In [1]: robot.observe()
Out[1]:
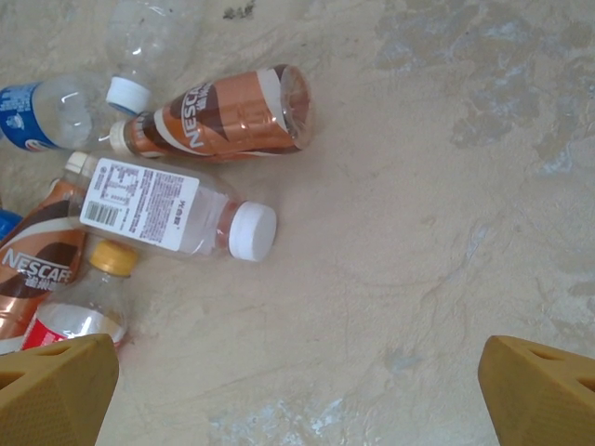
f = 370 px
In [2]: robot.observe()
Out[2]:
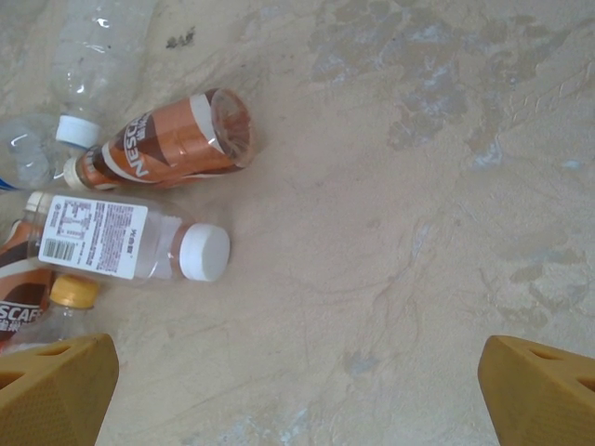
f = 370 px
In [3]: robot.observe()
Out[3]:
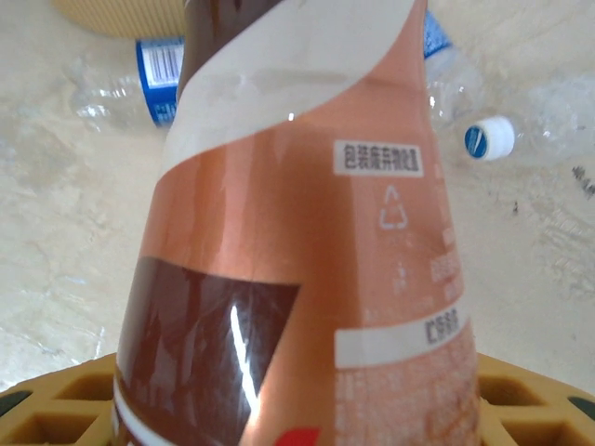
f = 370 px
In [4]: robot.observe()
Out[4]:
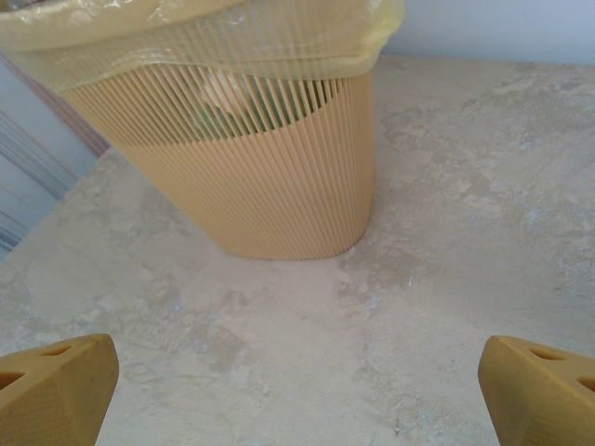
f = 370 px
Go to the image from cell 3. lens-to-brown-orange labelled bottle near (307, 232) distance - 5.2 cm.
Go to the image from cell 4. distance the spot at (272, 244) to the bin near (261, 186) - 10.5 cm.
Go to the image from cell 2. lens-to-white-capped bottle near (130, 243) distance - 25.8 cm.
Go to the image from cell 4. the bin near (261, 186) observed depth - 29.9 cm.
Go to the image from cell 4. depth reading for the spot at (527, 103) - 45.3 cm.
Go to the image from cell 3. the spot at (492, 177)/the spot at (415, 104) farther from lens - The spot at (492, 177).
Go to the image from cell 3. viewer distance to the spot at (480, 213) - 29.7 cm.
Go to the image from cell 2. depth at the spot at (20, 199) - 35.2 cm.
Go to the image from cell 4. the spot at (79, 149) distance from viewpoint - 67.7 cm.
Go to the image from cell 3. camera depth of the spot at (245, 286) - 5.0 cm.
